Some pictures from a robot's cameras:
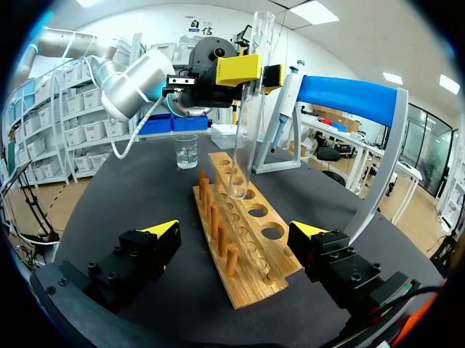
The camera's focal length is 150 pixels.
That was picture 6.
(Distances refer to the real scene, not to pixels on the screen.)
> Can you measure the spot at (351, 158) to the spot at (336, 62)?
around 2.61 m
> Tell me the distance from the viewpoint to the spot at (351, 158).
around 3.06 m
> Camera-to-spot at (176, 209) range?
around 0.26 m
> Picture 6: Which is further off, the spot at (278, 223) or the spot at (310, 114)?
the spot at (310, 114)
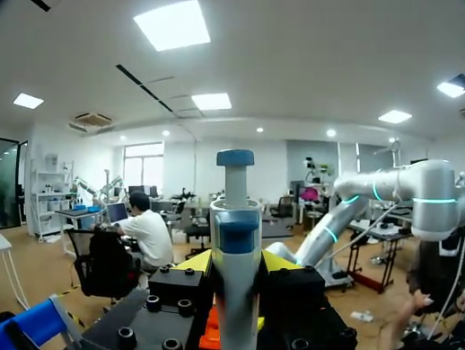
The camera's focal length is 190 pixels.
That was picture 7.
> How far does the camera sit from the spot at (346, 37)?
around 1.25 m
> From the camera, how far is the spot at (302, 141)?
around 5.38 m
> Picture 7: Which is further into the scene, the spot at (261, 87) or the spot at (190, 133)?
the spot at (190, 133)
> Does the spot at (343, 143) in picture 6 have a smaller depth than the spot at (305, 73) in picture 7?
no
